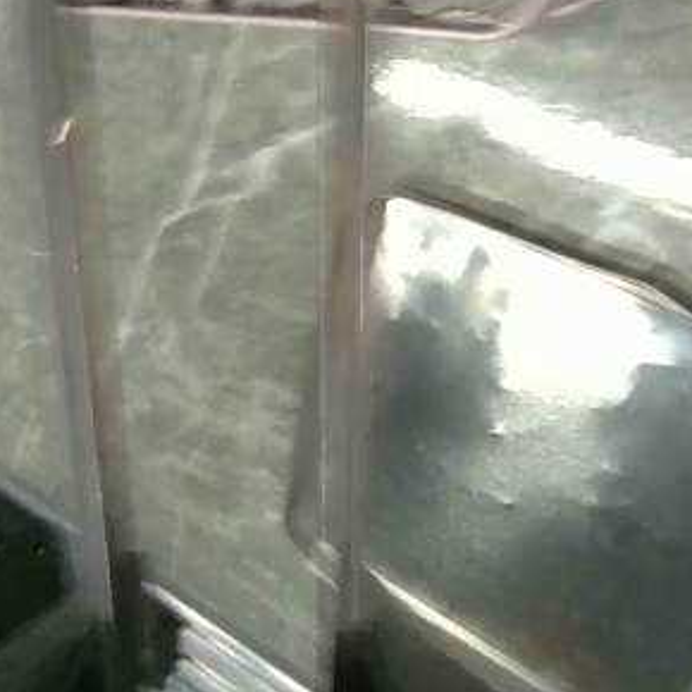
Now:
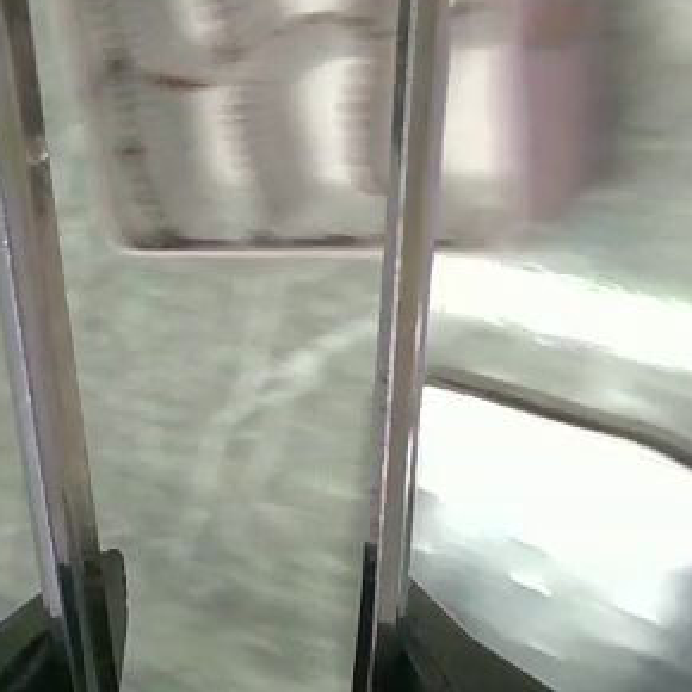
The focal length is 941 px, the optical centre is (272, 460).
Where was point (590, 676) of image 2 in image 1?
[535, 521]
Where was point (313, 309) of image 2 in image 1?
[276, 96]
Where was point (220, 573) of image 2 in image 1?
[148, 393]
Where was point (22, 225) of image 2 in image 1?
moved
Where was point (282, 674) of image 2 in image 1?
[210, 502]
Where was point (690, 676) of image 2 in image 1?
[649, 534]
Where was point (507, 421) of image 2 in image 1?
[488, 246]
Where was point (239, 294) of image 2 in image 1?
[187, 73]
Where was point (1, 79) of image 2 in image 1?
out of view
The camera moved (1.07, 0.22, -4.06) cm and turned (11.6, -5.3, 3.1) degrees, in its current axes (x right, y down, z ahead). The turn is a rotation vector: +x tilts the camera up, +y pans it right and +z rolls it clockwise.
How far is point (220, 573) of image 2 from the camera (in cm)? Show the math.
In image 1: (148, 393)
Lens distortion: small
Without the rotation = (148, 393) rotated by (-11.6, 5.3, -3.1) degrees = (237, 589)
Shift in x = 237 - 220 = 17 px
Pixels from centre = 237 - 272 = -35 px
Depth = (focal length × move right - pixels from centre × move ahead) / shift = (941 × 1.07 - (-35) × (-4.06)) / 17 = (1006.87 - 142.1) / 17 = 864.77 / 17 = 50.9 cm
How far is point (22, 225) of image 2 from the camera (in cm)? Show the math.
In image 1: it moved, so can't triangulate
Depth ≈ 9.2 cm
